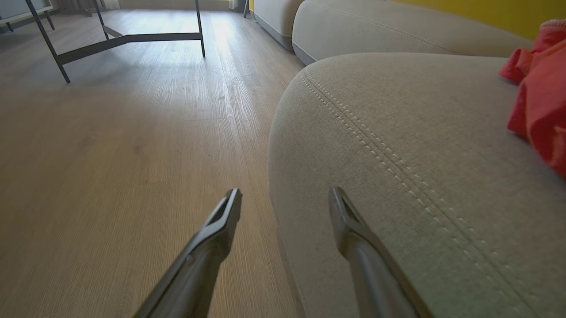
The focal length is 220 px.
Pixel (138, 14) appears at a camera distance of 226 cm.
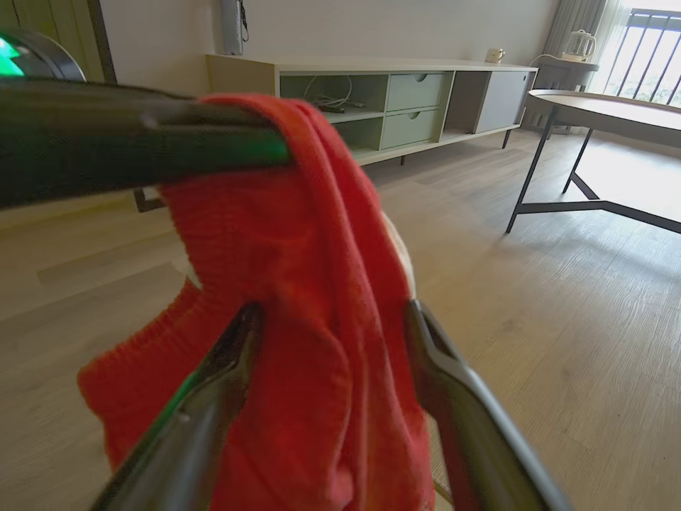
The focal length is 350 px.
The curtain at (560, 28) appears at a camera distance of 280 cm.
